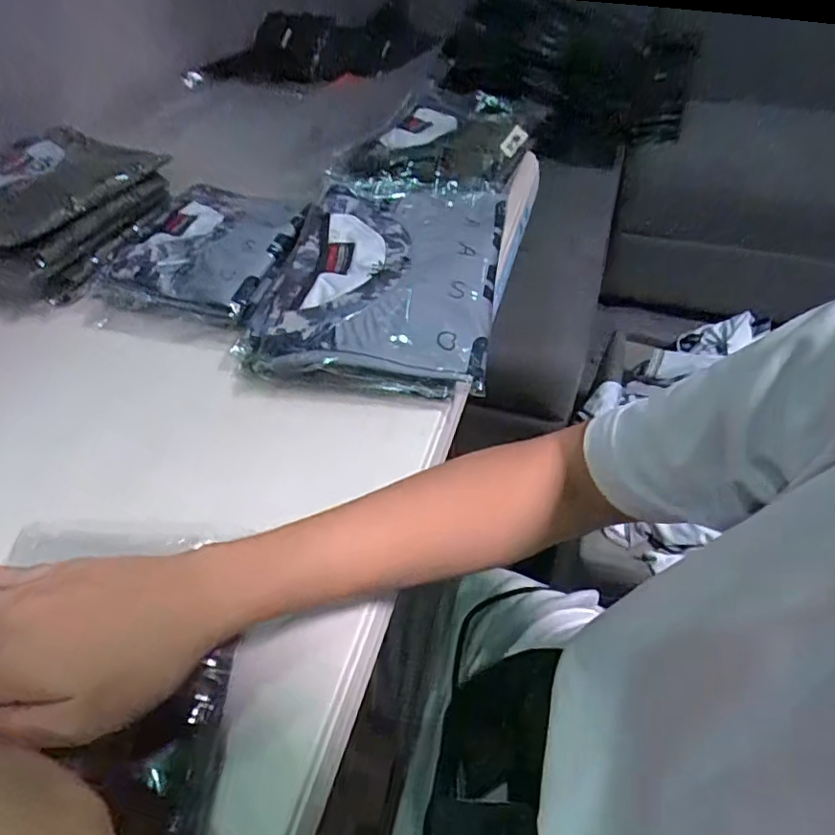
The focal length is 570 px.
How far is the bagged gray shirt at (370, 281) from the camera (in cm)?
55.7
